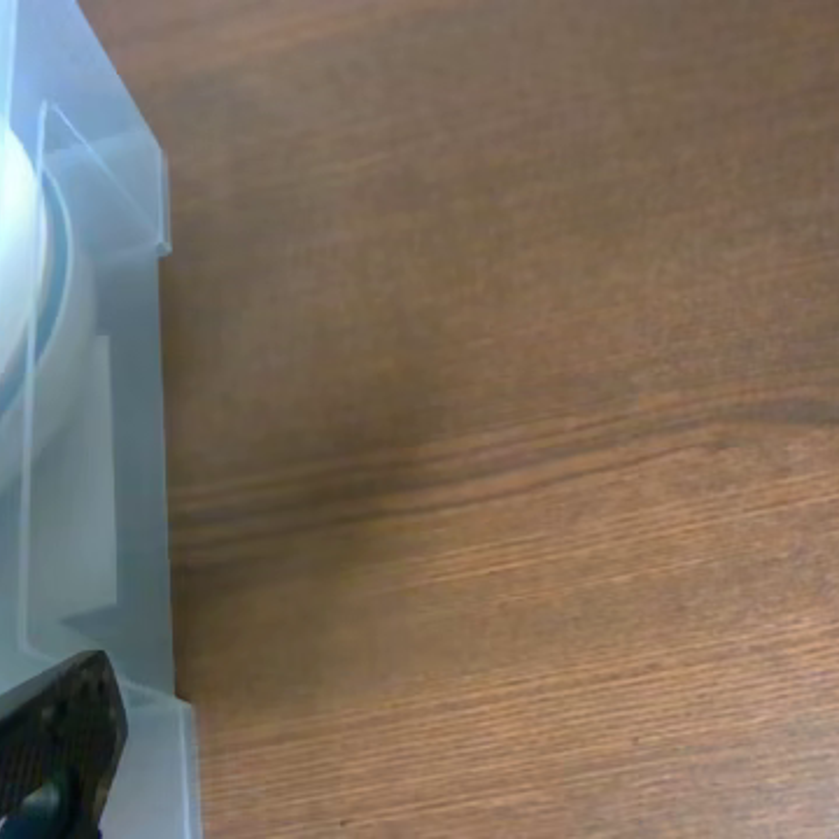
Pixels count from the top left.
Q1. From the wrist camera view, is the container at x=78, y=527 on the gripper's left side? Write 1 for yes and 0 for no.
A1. 1

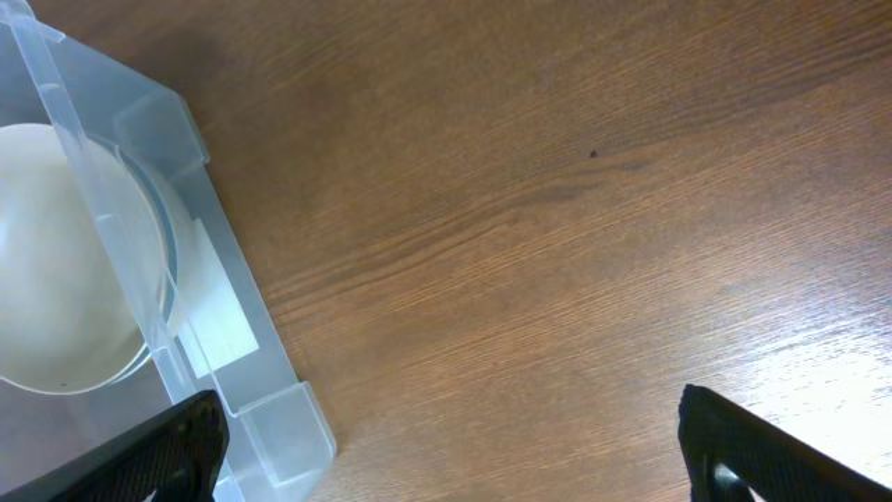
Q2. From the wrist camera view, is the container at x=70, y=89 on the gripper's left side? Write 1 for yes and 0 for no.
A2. 1

